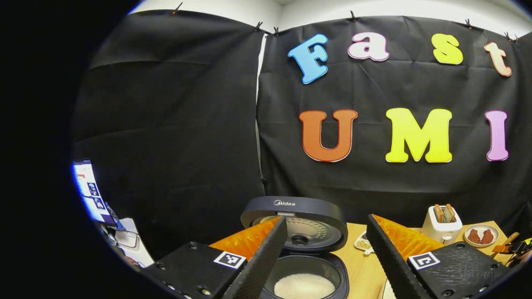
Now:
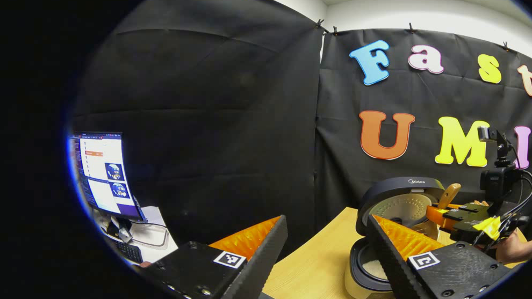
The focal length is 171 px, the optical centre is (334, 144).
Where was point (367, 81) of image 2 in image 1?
[305, 80]
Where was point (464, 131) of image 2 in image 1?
[419, 123]
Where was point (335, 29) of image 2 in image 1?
[275, 29]
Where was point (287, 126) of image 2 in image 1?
[227, 136]
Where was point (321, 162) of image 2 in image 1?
[269, 169]
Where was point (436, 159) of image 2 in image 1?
[387, 157]
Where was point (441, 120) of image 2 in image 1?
[389, 113]
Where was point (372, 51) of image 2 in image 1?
[310, 47]
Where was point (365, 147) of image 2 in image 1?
[307, 150]
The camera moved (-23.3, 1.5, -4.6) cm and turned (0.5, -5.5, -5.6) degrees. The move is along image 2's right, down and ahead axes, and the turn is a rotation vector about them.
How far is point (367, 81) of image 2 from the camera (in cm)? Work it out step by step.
In image 1: (305, 80)
Lens distortion: too large to triangulate
Depth ~ 96.8 cm
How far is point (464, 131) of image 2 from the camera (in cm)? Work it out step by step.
In image 1: (419, 123)
Lens distortion: too large to triangulate
Depth ~ 74.0 cm
